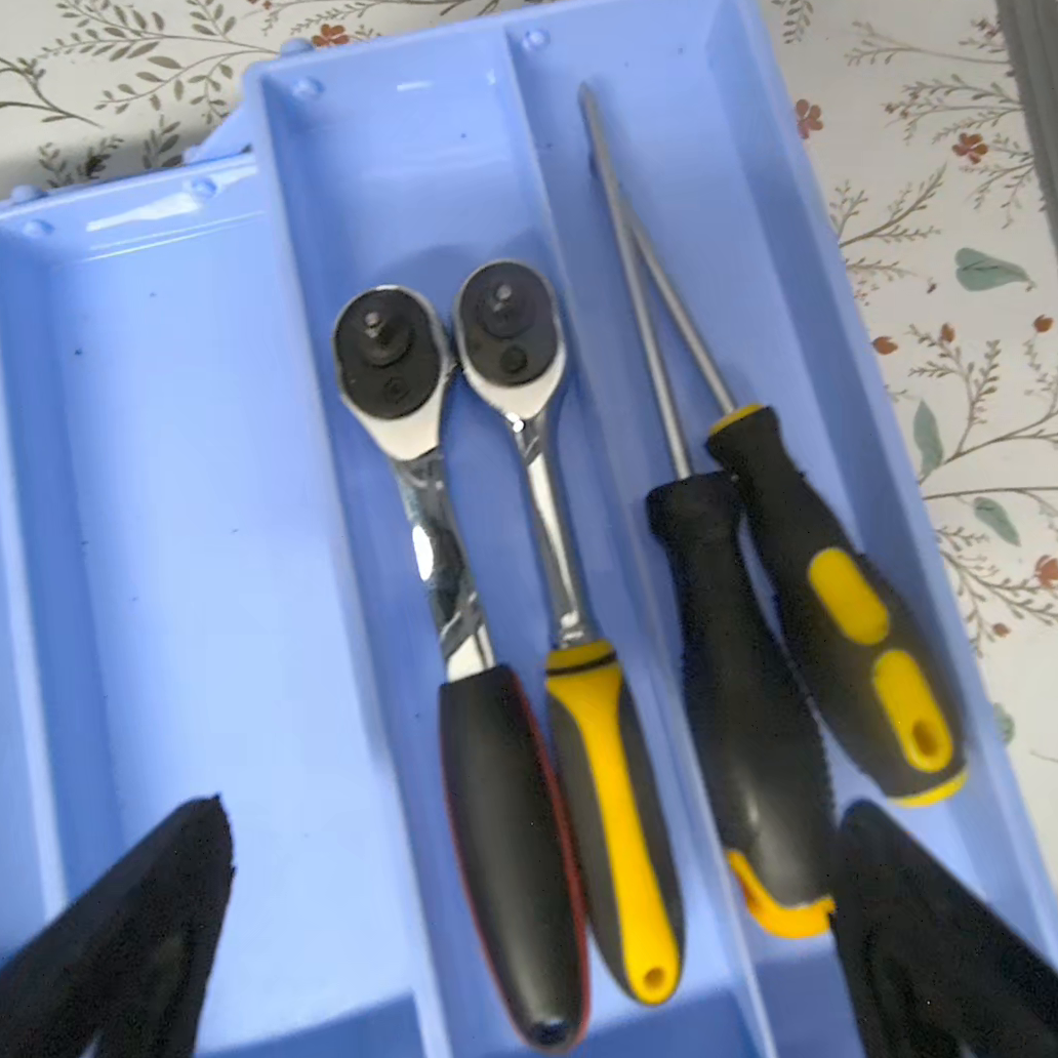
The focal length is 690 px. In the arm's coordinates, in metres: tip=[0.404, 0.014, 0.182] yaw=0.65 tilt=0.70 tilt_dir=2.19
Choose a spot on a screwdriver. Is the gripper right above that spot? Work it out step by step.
Screwdriver: pixel (762, 755)
Going straight down, the gripper lands at: (517, 771)
Gap right in the image ≈ 0.049 m
Gap up in the image ≈ 0.003 m
Image right, in the arm's axes = (cos(yaw), sin(yaw)) = (cos(0.65), sin(0.65)) = (0.796, 0.605)
Image up, in the arm's axes = (-sin(yaw), cos(yaw)) = (-0.605, 0.796)
Move = gap right × image right + gap up × image up = 0.049 × (0.796, 0.605) + 0.003 × (-0.605, 0.796) = (0.037, 0.032) m
New position = tip + move = (0.404, 0.014) + (0.037, 0.032) = (0.441, 0.046) m
Distance to move = √(0.037² + 0.032²) = 0.049 m
Lined up (within 0.02 m)? 0.049 ≥ 0.02, so no
